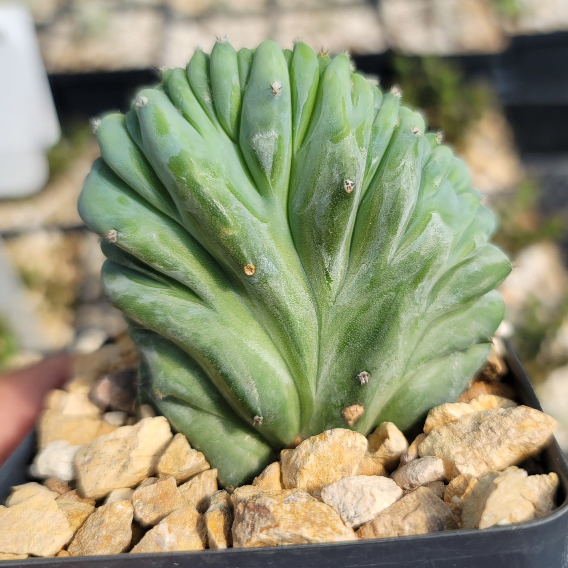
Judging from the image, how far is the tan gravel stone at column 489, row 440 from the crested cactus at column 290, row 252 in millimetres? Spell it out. Forty-three millimetres.
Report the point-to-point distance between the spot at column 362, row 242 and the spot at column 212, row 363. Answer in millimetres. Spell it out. Thirty millimetres.
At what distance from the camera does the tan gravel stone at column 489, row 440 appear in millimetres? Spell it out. One hundred thirty-four millimetres.
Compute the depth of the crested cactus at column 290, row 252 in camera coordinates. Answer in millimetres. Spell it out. One hundred thirty-five millimetres.
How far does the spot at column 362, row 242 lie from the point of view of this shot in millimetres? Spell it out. One hundred thirty-four millimetres.
